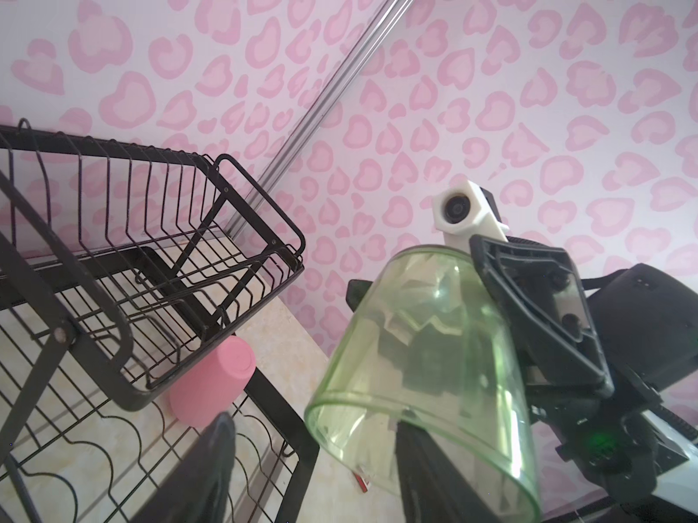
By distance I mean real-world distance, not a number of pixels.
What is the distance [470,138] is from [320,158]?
336mm

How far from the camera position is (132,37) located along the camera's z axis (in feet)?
0.971

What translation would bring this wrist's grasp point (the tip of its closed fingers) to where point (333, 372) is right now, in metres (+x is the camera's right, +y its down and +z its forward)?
(0.006, -0.012, 0.016)

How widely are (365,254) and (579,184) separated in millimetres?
444

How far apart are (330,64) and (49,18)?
1.591ft

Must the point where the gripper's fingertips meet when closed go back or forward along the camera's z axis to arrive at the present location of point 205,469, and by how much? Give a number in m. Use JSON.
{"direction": "back", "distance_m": 0.026}

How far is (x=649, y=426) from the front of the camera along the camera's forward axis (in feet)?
0.753

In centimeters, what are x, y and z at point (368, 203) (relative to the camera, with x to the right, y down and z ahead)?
(4.3, -13.3, 72.8)

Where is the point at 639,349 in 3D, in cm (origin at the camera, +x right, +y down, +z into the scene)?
(17.8, 5.1, 20.7)

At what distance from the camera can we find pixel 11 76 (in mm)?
235

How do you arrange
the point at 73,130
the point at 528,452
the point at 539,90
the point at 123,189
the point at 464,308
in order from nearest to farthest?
the point at 528,452 < the point at 464,308 < the point at 73,130 < the point at 123,189 < the point at 539,90

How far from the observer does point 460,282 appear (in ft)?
0.437

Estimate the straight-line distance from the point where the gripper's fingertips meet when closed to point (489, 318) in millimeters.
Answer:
80

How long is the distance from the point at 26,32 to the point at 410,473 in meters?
0.414

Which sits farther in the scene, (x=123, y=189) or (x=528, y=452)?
(x=123, y=189)

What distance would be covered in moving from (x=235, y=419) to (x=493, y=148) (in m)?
0.684

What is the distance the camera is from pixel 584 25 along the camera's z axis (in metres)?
0.592

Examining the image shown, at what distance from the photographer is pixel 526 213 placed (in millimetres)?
664

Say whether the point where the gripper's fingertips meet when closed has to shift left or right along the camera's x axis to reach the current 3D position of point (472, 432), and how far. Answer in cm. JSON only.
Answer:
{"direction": "right", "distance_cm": 4.7}

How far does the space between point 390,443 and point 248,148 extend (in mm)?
613

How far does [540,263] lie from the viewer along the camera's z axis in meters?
0.158

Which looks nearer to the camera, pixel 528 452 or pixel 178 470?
pixel 178 470

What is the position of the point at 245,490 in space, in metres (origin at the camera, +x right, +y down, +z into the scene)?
(-0.138, 0.284, 0.373)

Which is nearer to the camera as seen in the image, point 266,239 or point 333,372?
point 333,372

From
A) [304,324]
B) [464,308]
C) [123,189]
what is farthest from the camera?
[304,324]

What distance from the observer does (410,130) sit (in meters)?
0.679

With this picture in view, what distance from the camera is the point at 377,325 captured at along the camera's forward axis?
11.8 cm
